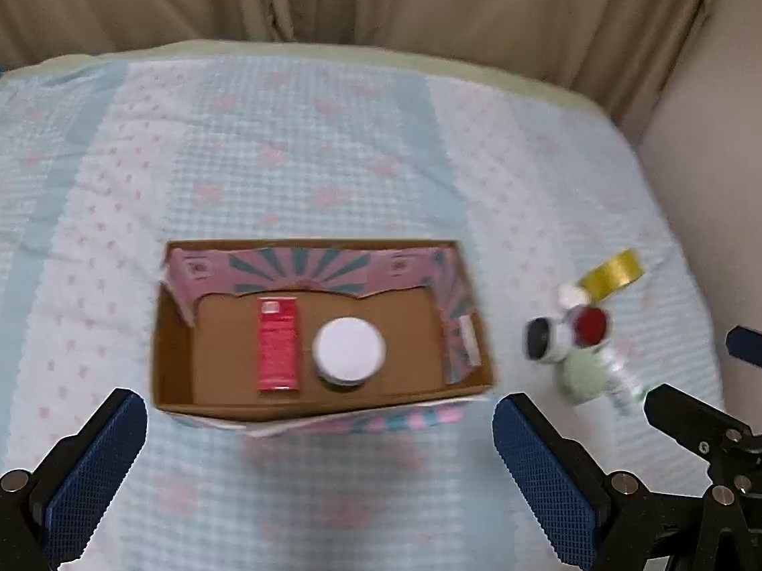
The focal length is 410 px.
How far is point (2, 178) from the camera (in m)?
0.55
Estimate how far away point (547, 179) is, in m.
0.64
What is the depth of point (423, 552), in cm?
34.8
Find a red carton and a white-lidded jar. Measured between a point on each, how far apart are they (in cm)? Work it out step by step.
Red carton: pixel (278, 345), depth ≈ 42.1 cm
White-lidded jar: pixel (349, 350), depth ≈ 41.3 cm
Gap in the image plane ≈ 7.2 cm
Depth gap = 42.1 − 41.3 = 0.8 cm
Straight-line distance = √(gap in the image plane² + depth gap²) = √(7.2² + 0.8²) = 7.2 cm
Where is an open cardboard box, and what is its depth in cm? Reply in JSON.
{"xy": [174, 364], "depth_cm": 38.5}
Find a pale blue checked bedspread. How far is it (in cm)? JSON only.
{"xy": [322, 149], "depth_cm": 62.1}
